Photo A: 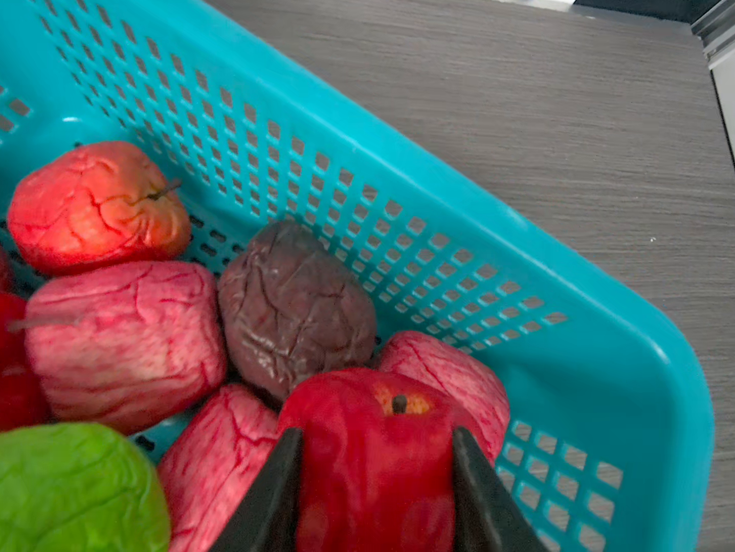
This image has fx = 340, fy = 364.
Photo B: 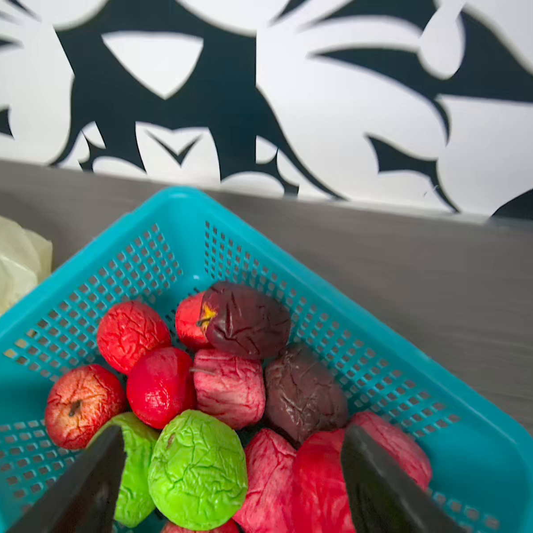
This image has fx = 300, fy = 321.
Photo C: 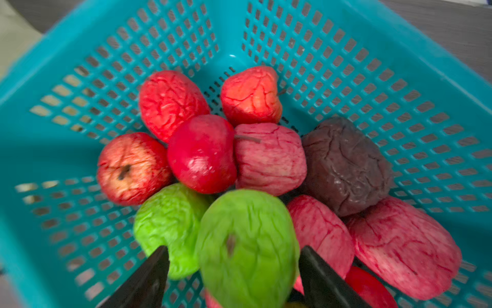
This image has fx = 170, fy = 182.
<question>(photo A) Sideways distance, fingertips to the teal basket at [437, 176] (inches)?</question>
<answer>right by 0.7 inches</answer>
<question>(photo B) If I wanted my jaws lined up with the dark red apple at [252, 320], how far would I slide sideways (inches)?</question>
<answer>right by 0.3 inches</answer>
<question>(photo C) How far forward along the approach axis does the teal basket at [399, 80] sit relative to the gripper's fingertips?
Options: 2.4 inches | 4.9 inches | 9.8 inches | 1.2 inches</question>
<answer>2.4 inches</answer>
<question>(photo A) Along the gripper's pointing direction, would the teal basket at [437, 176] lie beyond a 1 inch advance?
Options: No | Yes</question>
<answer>Yes</answer>
